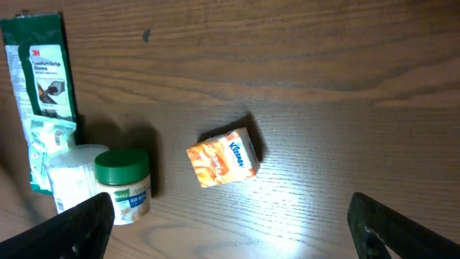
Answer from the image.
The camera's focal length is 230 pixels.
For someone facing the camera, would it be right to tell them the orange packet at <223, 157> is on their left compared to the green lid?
yes

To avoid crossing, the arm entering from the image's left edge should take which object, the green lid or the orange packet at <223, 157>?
the green lid

